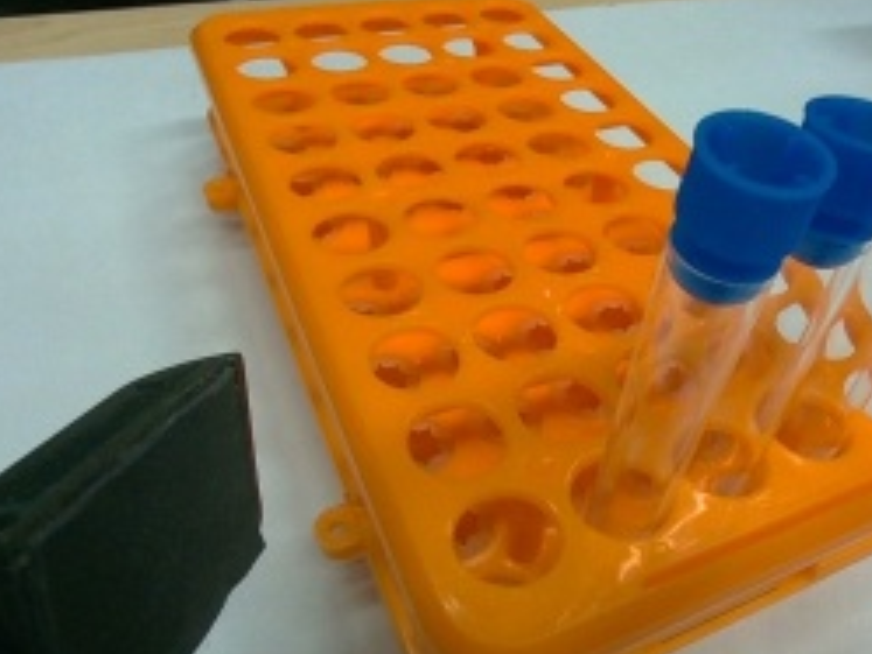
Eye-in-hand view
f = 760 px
Looking through the camera, the blue cap near <758, 176> is about 88 millimetres away.
The distance from the camera to the orange rack is 203 millimetres.
The estimated width of the blue cap near <758, 176> is 14 millimetres.
At its longest, the blue cap near <758, 176> measures roughly 22 millimetres.
